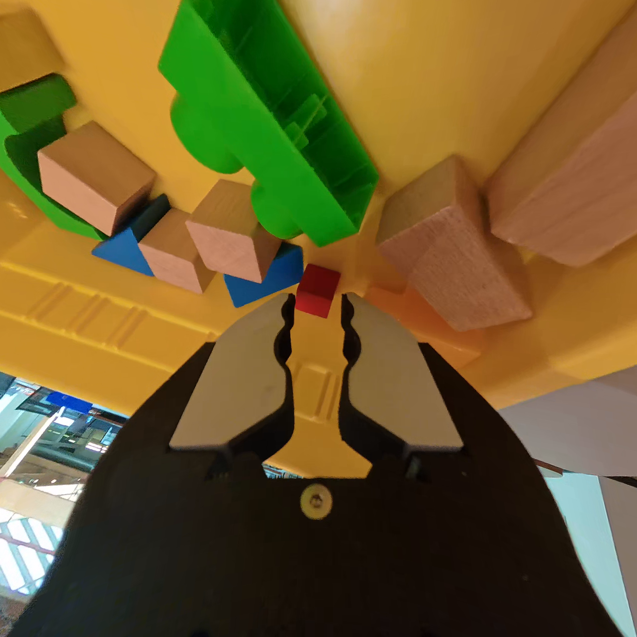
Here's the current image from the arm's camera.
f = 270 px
Quick one: depth of the orange block at column 431, row 327 in centimeters? -> 12.6 centimeters
Give me the range from the camera to the small red cube at column 317, row 289. (Unit: centimeters) -> 14.4 centimeters
Depth order question: does the yellow box at column 103, row 337 come after the spot at pixel column 69, row 467 going away from the camera? -> No
The big green brick at column 268, row 138 or the spot at pixel column 592, row 397: which one is farther away from the camera? -> The spot at pixel column 592, row 397
Distance from camera to the spot at pixel column 631, row 627 minus distance to the spot at pixel column 34, row 265: what is it in centimeters? -> 180.9 centimeters
how far away is the spot at pixel column 30, row 434 from the camera in this shot
(Unit: centimeters) -> 437.0 centimeters
Depth estimate for the spot at pixel column 279, row 185, please. (Unit: centimeters) -> 8.1 centimeters
